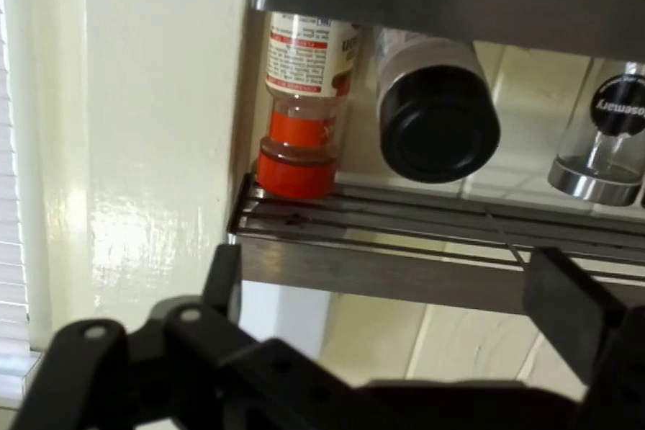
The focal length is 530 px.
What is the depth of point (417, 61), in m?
0.202
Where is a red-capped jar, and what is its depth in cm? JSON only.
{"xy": [311, 41], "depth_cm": 24.6}
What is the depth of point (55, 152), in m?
0.435
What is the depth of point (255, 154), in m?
0.310
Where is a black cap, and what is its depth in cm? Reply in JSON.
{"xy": [439, 119], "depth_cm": 19.1}
